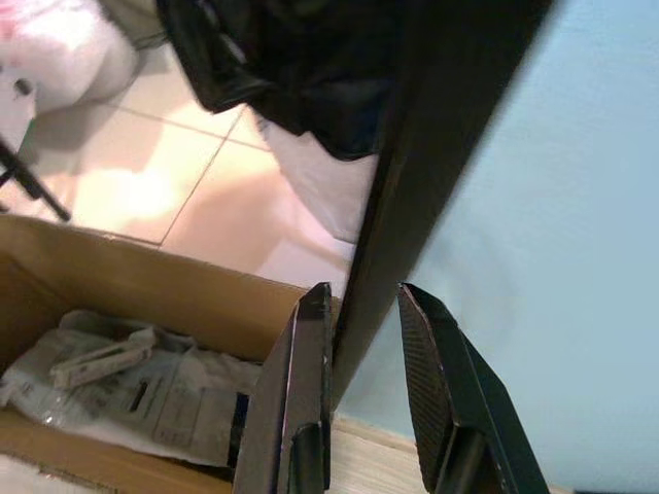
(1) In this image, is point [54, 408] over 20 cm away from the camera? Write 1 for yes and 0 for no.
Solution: 1
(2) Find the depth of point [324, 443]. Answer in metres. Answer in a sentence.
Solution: Point [324, 443] has a depth from the camera of 0.068 m.
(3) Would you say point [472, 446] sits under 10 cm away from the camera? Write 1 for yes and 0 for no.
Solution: 1
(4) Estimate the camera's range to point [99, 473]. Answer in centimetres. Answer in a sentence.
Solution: From the viewpoint of this photo, point [99, 473] is 40.2 cm away.
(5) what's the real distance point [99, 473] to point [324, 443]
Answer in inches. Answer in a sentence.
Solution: The actual distance between point [99, 473] and point [324, 443] is close to 17.4 in.
